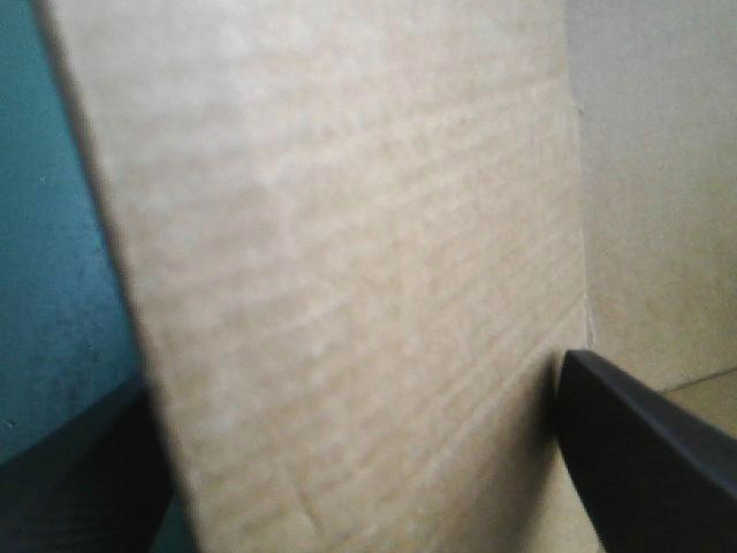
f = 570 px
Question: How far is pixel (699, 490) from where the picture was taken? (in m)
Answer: Roughly 0.073 meters.

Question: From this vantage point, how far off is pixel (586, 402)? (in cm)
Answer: Roughly 10.5 centimeters.

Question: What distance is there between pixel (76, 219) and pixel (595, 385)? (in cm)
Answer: Roughly 26.5 centimeters.

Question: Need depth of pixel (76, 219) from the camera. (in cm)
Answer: Roughly 28.7 centimeters.

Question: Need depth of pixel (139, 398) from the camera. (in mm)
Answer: Roughly 101 millimeters.

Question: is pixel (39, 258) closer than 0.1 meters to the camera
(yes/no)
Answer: No.

